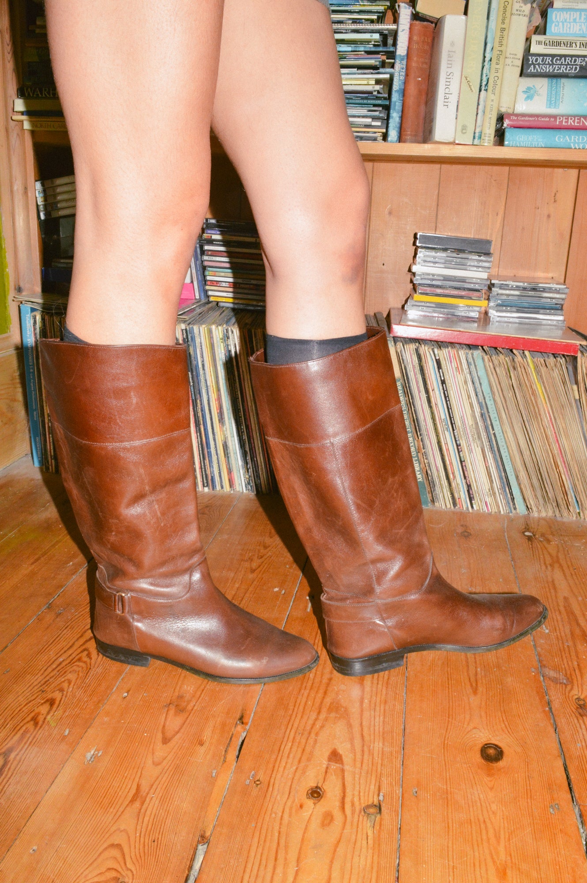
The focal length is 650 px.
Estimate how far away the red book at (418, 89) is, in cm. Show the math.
Edge pixels: (422, 22), (410, 143)
Actual size ≈ 28.7 cm
Apparent size = √((422 − 410)² + (143 − 22)²) = 122 px
Distance from the camera = focal length × actual size / apparent size = 650 × 28.7 / 122 = 152.9 cm
